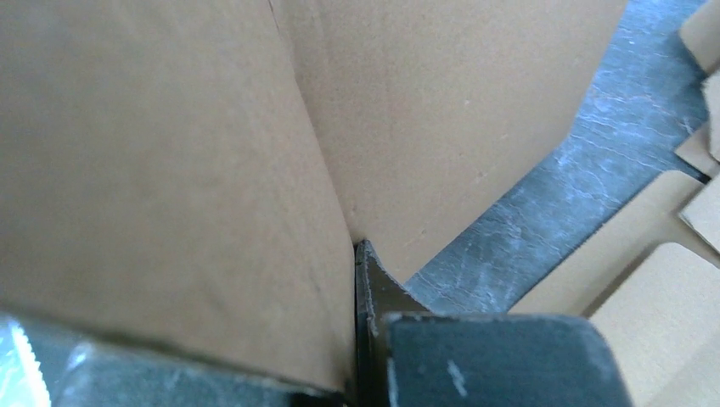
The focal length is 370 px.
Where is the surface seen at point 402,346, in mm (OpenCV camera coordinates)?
(4, 12, 32)

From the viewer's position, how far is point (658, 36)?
292 mm

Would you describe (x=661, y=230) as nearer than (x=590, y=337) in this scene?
No

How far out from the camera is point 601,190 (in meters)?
0.27

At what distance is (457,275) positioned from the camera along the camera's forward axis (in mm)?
274

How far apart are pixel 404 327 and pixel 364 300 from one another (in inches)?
2.13

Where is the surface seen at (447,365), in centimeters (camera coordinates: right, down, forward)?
(0.7, 1.3, 3.1)

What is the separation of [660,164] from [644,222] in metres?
0.05

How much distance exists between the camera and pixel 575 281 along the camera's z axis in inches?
9.69

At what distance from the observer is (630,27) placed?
11.82 inches

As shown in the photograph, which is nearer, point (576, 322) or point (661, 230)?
point (576, 322)

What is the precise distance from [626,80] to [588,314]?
0.19 meters

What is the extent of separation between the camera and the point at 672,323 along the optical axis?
0.729 feet

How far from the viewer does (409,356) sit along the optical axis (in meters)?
0.03

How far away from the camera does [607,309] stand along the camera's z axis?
0.23 meters

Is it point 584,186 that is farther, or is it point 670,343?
point 584,186

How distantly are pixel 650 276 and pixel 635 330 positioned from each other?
0.04 meters
